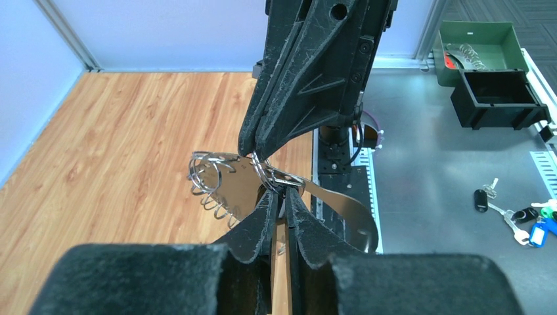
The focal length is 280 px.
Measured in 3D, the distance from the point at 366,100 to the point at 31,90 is 865 millimetres.
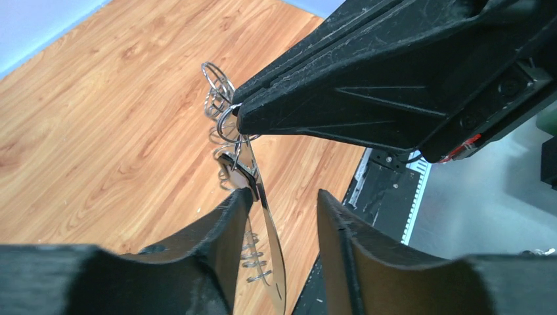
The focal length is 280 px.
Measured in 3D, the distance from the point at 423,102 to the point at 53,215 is 560 millimetres.
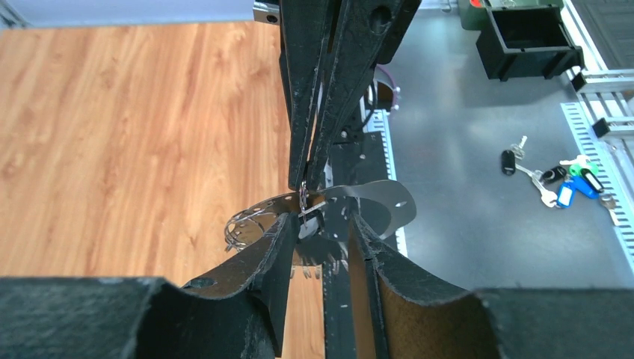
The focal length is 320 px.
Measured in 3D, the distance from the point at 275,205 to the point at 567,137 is 636 millimetres.
